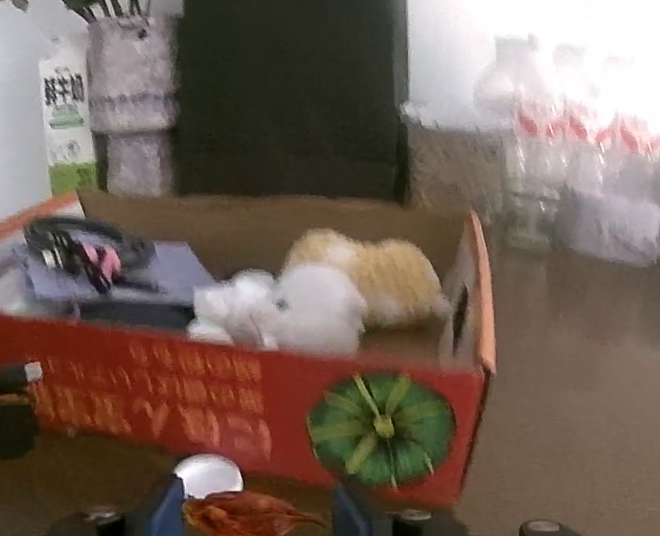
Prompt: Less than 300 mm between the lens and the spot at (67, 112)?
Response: No

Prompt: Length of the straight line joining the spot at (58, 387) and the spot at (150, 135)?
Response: Somewhere around 512 mm.

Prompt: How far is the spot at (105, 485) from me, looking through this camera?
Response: Looks like 244 mm.

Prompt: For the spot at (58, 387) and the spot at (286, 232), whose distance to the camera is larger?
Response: That would be the spot at (286, 232).

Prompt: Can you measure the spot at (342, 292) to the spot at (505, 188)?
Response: Best guess: 350 mm.

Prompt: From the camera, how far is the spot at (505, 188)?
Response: 619 mm or so.

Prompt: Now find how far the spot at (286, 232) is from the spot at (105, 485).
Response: It comes to 257 mm.

